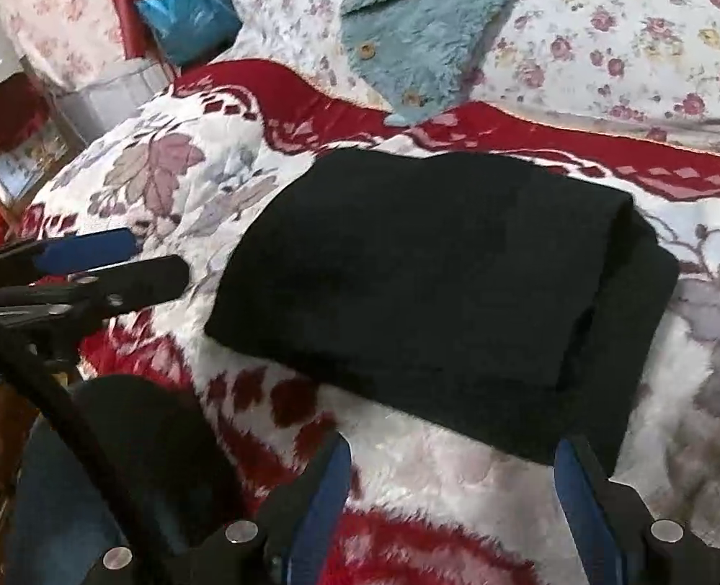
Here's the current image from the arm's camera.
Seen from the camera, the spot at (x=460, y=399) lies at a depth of 8.0 in.
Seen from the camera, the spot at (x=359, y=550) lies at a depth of 7.3 in.
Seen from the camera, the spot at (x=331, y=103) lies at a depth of 24.9 in.
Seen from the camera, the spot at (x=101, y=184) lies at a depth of 21.2 in.
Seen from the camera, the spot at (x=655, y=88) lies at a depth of 13.6 in.
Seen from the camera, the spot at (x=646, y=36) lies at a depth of 13.1 in.
